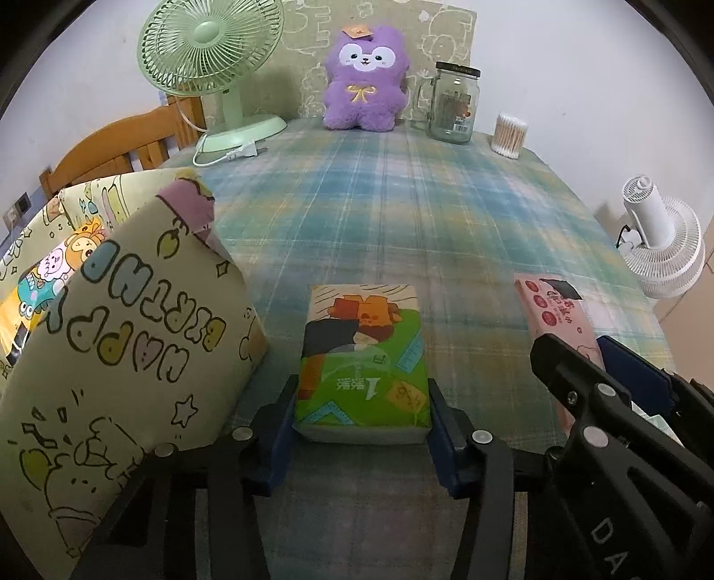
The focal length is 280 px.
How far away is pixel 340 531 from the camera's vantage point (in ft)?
0.280

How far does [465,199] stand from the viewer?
0.784 feet

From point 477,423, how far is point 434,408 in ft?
0.126

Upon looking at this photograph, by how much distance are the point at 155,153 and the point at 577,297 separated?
81.8cm

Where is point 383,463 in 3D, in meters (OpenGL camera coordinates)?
(0.010, -0.064, -0.104)

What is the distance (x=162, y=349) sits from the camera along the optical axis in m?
0.064

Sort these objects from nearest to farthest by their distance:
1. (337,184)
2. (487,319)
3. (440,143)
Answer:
(487,319) → (337,184) → (440,143)

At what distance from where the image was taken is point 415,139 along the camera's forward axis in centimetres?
35.6

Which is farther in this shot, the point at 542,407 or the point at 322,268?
the point at 322,268

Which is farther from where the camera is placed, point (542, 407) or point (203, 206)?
point (542, 407)

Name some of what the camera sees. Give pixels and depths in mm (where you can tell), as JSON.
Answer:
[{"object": "cotton-swab tub", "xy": [508, 134], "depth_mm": 331}, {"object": "wooden chair", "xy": [130, 142]}, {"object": "plaid table", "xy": [401, 214], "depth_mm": 214}, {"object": "green tissue pack", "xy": [362, 361], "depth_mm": 105}, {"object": "glass jar mug", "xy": [453, 105]}, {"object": "green desk fan", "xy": [209, 67]}]

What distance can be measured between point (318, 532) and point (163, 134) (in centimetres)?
75.5

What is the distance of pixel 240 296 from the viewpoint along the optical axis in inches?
3.85

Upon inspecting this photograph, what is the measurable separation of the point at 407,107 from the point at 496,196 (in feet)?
0.986

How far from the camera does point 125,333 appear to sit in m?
0.050

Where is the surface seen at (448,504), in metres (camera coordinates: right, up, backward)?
(0.038, -0.082, -0.092)

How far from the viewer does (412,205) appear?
224 millimetres

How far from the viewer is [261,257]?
0.590 feet
